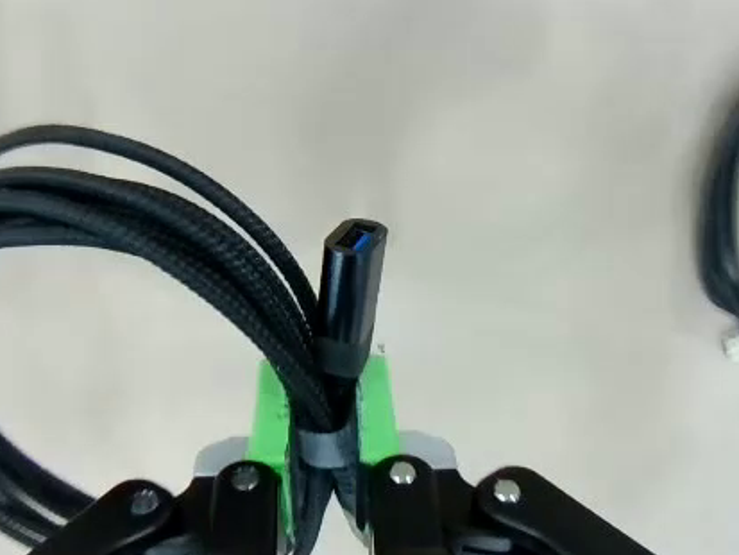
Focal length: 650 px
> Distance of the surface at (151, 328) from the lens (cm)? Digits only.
28.1
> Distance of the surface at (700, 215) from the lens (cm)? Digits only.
29.1
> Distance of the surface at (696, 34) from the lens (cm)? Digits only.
25.9
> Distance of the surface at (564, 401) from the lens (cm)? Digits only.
31.8
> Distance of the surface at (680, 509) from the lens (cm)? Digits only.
35.7
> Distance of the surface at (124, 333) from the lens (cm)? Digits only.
28.1
